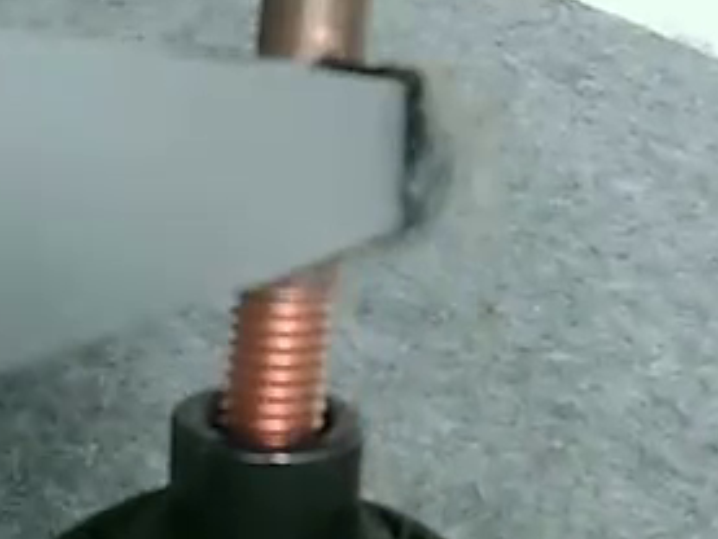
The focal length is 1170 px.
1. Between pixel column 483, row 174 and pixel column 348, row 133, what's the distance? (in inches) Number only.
11.3
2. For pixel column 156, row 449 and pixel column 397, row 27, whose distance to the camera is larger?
pixel column 397, row 27
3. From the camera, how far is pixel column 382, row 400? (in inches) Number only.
11.4
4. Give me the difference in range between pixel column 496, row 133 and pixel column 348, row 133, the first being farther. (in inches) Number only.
12.0
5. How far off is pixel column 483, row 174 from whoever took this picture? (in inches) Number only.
14.9
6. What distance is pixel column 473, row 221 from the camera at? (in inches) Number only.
14.0
